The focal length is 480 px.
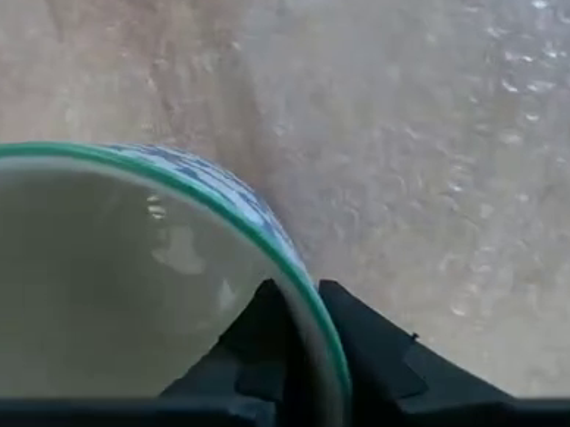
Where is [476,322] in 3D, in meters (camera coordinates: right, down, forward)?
(0.063, 0.036, 0.160)

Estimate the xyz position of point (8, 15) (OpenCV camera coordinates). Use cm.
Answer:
(-10.2, -7.3, 17.0)

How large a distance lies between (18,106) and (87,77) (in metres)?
0.030

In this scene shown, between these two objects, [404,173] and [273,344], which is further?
[404,173]

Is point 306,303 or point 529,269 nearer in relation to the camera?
point 306,303

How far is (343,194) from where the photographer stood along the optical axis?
0.529ft

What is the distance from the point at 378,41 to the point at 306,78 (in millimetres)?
25

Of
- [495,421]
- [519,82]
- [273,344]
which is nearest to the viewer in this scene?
[495,421]

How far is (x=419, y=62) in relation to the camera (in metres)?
0.154

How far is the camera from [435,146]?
0.156 m

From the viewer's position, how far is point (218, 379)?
0.204 feet

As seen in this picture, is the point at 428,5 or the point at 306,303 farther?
the point at 428,5

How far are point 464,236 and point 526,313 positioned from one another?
32 mm

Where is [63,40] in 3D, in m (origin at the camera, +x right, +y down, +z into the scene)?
(-0.080, -0.063, 0.169)

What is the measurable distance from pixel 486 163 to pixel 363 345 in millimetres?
103

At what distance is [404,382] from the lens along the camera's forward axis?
0.063m

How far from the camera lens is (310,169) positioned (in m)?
0.162

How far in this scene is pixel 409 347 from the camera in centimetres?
7.3

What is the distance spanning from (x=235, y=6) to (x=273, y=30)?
0.050 ft

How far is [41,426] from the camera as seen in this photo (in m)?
0.033

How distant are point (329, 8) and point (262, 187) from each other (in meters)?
0.062

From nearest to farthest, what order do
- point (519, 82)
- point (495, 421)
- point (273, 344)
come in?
1. point (495, 421)
2. point (273, 344)
3. point (519, 82)

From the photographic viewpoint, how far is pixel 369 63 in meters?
0.156
